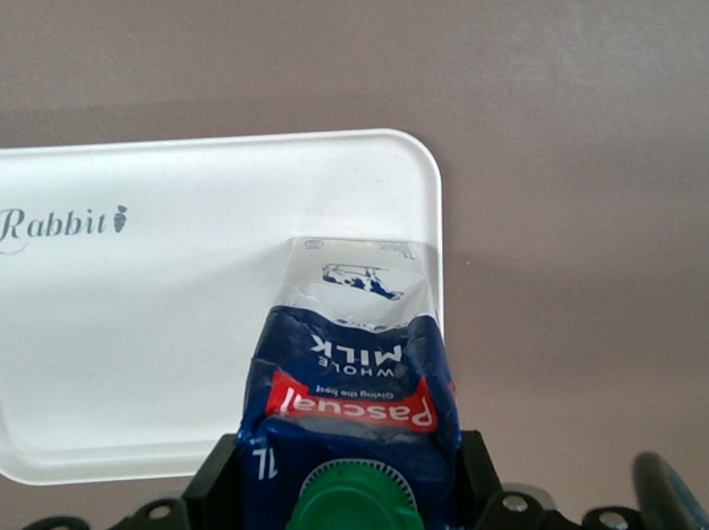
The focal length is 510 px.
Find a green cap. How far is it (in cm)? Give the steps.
Position in the image: (357, 524)
Endpoints: (291, 520), (420, 520)
Size in the image = 420 - 291 = 129 px
Physical size ≈ 3.3 cm
Depth = focal length * physical size / size in the image = 510 * 3.3 / 129 = 13.0 cm
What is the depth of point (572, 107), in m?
0.306
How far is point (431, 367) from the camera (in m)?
0.173
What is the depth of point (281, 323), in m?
0.194
